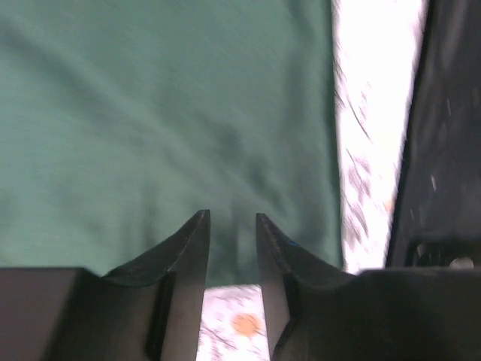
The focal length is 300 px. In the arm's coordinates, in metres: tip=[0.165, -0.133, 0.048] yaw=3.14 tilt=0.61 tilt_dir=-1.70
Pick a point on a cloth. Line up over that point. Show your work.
Cloth: pixel (151, 112)
Where the gripper would land: (227, 195)
Offset right in the picture: about -0.043 m
Offset up in the picture: about 0.052 m
Picture right, in the arm's axes = (cos(yaw), sin(yaw)) = (cos(3.14), sin(3.14)) = (-1.000, 0.002)
Picture up, in the arm's axes = (-sin(yaw), cos(yaw)) = (-0.002, -1.000)
Move = offset right * picture right + offset up * picture up = -0.043 * (-1.000, 0.002) + 0.052 * (-0.002, -1.000) = (0.043, -0.052) m
New position = tip + move = (0.165, -0.133) + (0.043, -0.052) = (0.208, -0.185) m
Distance to move = sqrt(0.043^2 + (-0.052)^2) = 0.067 m
Lined up before moving (within 0.02 m)? 0.067 >= 0.02, so no
